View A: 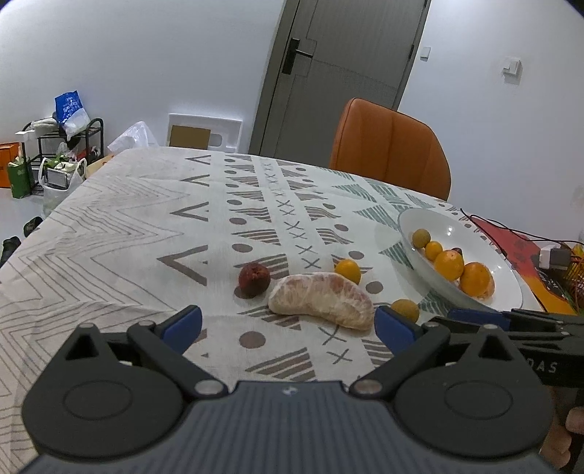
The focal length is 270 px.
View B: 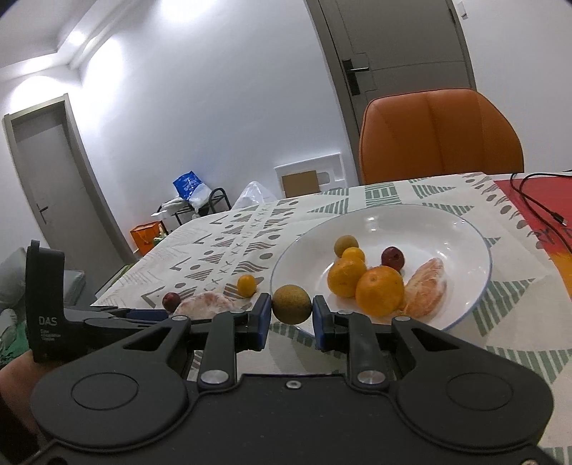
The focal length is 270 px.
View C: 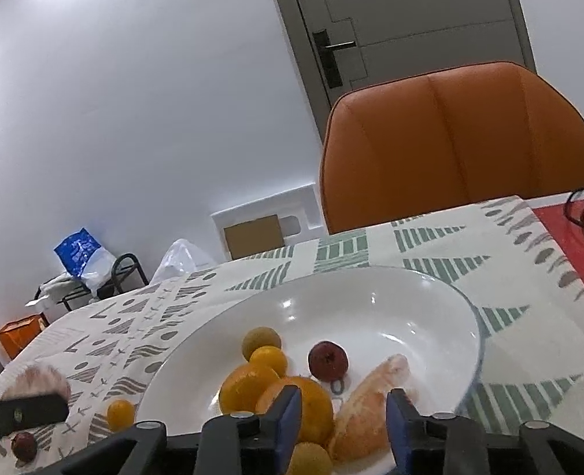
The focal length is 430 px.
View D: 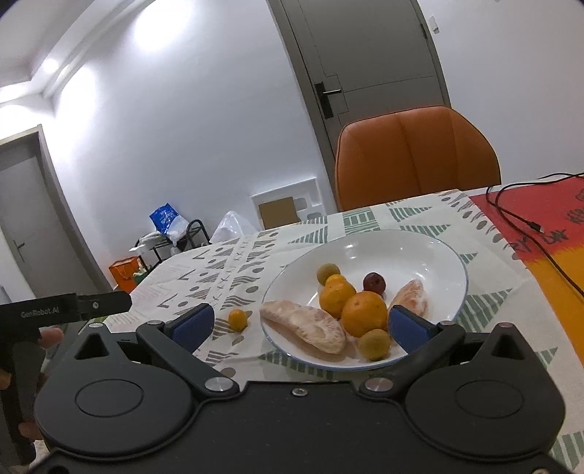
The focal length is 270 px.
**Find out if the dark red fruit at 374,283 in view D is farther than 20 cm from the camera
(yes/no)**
Yes

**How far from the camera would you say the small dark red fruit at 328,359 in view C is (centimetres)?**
It's roughly 24.9 cm from the lens.

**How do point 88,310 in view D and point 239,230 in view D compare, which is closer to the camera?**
Point 88,310 in view D.

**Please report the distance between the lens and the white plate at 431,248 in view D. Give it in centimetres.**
Roughly 27.4 cm from the viewpoint.

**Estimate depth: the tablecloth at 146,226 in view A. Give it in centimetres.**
It's 24.3 cm away.

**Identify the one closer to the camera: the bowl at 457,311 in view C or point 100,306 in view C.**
the bowl at 457,311 in view C

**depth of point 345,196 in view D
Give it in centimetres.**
Roughly 66.2 cm from the viewpoint.

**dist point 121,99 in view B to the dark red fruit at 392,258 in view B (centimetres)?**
About 261.0 cm, straight-line.

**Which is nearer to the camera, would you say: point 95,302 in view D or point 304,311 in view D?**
Point 95,302 in view D, it seems.

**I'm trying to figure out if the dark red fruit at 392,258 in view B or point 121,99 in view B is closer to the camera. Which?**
Looks like the dark red fruit at 392,258 in view B.

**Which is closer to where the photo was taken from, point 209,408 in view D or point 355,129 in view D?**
I'd say point 209,408 in view D.

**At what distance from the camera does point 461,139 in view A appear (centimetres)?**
Estimated at 106.3 cm.

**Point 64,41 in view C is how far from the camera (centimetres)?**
168.5 cm or so.

